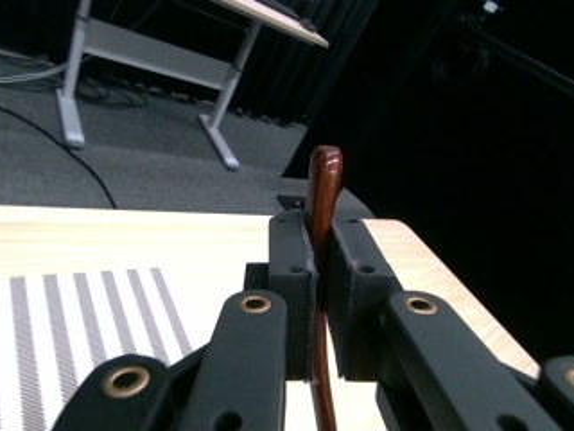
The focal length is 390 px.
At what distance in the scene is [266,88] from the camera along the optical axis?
2.56 metres

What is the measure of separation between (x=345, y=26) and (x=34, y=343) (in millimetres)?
2596

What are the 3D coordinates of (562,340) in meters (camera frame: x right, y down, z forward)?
(0.853, 0.387, 1.217)

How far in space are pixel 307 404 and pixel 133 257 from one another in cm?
21.2

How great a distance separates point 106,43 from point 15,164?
706 millimetres

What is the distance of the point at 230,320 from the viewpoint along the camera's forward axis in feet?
0.22

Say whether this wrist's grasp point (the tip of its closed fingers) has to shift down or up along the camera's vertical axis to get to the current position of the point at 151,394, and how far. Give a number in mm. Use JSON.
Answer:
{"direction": "down", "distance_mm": 17}

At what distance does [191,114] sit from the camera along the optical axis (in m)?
2.28

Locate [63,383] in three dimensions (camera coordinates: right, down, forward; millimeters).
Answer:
(-153, 115, 261)

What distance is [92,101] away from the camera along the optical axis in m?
1.87

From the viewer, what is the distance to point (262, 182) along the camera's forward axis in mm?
2045

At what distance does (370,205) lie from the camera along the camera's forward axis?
185.7 cm

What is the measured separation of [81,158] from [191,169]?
1.554 ft

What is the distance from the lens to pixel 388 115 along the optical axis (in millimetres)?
1722

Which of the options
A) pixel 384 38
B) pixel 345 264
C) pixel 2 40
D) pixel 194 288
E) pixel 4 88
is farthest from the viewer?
pixel 2 40

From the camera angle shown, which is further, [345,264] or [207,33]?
[207,33]

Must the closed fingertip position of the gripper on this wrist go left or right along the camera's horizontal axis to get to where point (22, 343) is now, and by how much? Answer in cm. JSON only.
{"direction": "left", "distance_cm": 19.3}

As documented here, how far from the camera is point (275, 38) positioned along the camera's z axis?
7.644 ft

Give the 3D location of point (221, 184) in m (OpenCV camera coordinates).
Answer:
(-0.312, -0.149, 1.847)

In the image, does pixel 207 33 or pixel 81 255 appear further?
pixel 207 33

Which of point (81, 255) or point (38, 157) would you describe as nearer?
point (81, 255)

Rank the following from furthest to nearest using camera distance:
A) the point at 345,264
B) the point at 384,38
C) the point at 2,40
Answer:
the point at 2,40
the point at 384,38
the point at 345,264

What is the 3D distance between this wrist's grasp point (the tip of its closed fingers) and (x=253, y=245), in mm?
371

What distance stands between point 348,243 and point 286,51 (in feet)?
8.37

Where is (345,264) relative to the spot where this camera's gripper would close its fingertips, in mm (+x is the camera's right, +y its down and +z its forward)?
(5, 3, -31)

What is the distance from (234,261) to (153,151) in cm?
150.1

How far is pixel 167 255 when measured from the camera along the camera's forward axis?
398 mm
